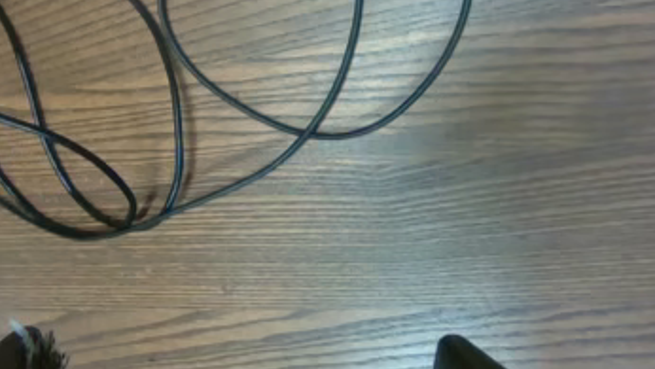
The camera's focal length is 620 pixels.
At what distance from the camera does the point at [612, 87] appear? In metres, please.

roughly 0.332 m

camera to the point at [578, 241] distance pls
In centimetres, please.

roughly 35.6 cm

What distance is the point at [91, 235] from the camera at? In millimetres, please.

roughly 421 mm

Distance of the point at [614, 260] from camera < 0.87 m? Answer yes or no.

yes

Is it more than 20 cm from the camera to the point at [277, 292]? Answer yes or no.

yes

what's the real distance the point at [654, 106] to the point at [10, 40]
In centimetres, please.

roughly 39.5 cm

